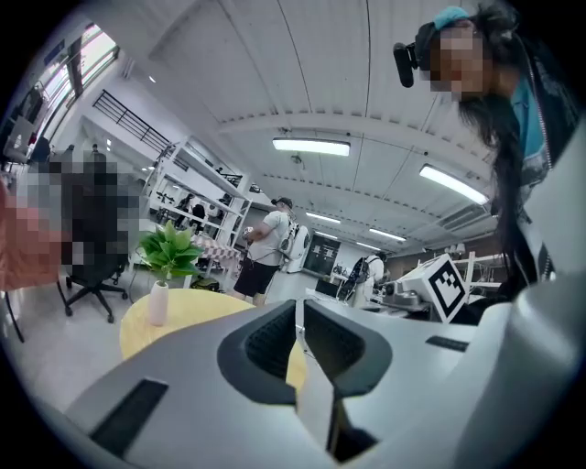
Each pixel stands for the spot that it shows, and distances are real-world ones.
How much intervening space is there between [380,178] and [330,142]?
55.75 inches

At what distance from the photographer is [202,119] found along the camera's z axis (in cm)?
191.6

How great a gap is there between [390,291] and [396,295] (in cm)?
1.6

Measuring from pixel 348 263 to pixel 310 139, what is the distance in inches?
213.85

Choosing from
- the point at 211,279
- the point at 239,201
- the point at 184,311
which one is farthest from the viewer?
the point at 239,201

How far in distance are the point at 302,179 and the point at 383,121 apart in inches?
95.70

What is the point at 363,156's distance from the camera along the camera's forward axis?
201.4 centimetres

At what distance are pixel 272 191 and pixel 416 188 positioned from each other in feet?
13.856

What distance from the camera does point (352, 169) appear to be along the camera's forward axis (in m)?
2.439

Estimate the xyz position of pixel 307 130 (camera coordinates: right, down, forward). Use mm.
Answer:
(206, -1650, 1908)

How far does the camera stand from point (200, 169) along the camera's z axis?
7.036 feet

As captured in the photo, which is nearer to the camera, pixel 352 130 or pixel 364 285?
pixel 352 130

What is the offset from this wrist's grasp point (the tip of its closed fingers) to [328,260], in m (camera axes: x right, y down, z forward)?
(1.490, 1.135, 5.842)

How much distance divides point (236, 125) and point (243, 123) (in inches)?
6.02

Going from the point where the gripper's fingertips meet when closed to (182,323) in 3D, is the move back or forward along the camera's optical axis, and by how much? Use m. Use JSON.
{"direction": "forward", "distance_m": 0.210}

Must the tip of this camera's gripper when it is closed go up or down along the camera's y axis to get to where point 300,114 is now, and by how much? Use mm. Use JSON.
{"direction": "up", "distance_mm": 1757}

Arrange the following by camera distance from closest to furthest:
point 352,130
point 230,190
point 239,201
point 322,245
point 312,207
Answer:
point 352,130 → point 230,190 → point 239,201 → point 312,207 → point 322,245

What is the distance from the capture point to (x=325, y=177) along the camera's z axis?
120.64 inches

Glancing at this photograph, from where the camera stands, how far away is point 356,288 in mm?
2176

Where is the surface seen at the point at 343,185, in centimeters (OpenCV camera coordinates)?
(118.2, -115.5, 310.8)

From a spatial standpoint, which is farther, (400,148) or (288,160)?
(288,160)

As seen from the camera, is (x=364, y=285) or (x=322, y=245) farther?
(x=322, y=245)

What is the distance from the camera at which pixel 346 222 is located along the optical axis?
5.072 meters

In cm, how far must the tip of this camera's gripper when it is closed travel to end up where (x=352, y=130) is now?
204.4

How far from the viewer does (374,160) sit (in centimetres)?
200.8

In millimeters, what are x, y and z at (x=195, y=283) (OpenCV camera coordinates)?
(-1484, 750, 1760)

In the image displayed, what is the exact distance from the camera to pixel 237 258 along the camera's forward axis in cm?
212.2
